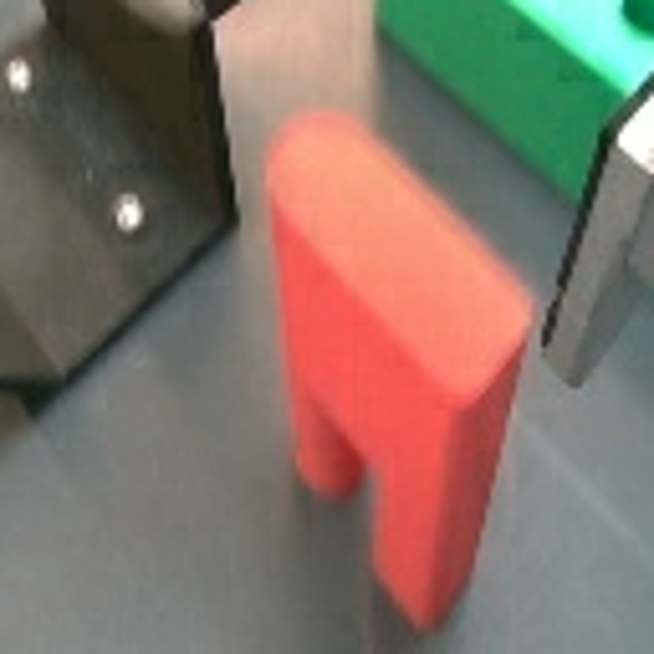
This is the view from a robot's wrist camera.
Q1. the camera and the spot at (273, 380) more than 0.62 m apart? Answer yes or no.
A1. No

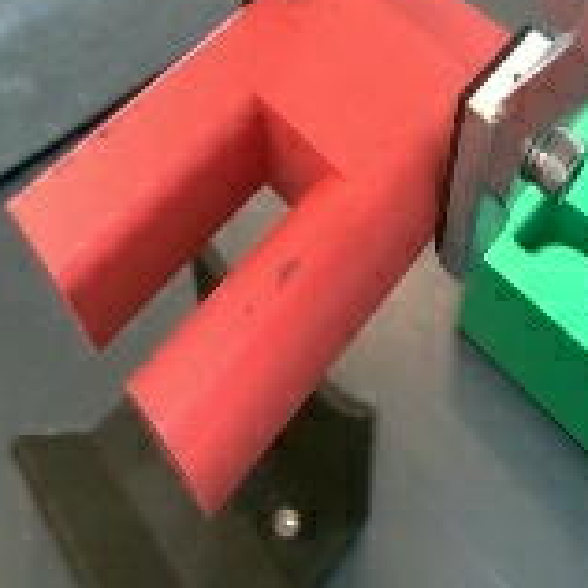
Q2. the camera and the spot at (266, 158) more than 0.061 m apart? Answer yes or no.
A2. Yes

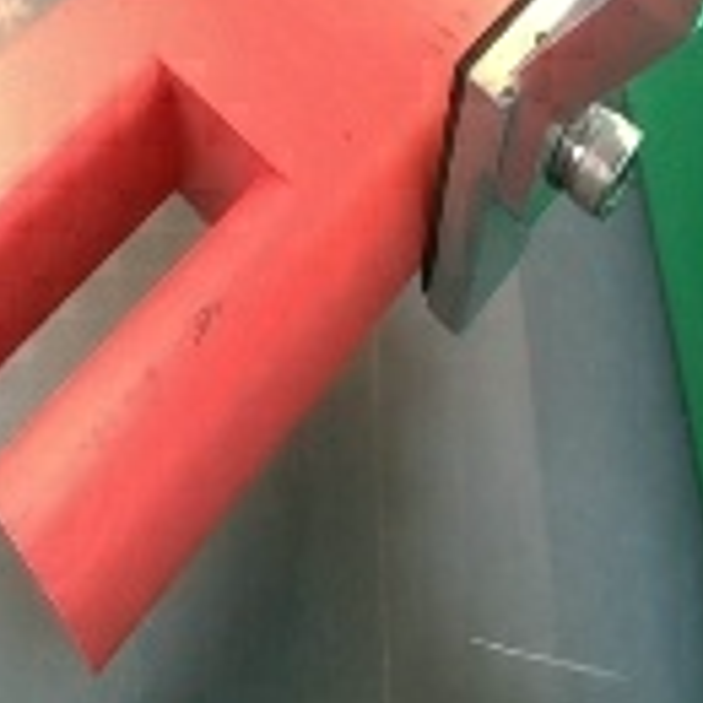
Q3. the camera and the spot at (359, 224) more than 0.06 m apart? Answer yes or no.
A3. Yes

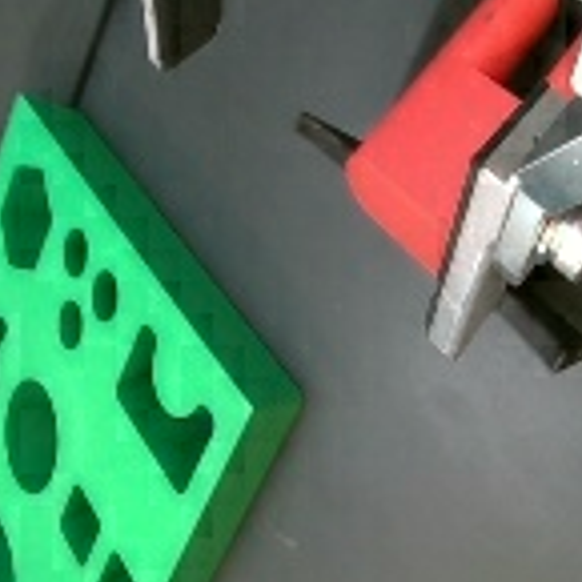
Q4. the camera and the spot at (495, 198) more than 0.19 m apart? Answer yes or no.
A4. No

